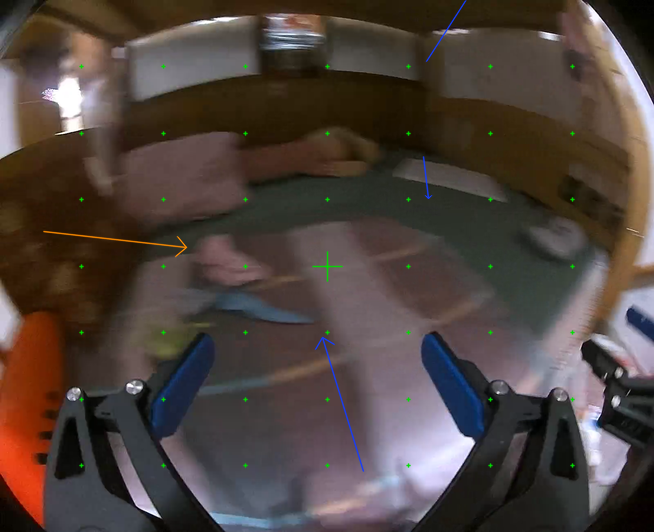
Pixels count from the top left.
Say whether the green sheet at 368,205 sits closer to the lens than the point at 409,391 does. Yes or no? no
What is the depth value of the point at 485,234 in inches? 25.0
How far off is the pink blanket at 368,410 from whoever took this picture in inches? 11.3
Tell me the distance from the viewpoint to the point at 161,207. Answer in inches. 27.7
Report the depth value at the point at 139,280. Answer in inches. 20.1
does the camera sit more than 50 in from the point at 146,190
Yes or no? no
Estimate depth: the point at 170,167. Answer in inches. 29.9
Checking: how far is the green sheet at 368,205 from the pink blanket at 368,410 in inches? 25.1
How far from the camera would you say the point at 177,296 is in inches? 18.4
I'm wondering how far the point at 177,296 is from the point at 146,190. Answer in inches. 19.1
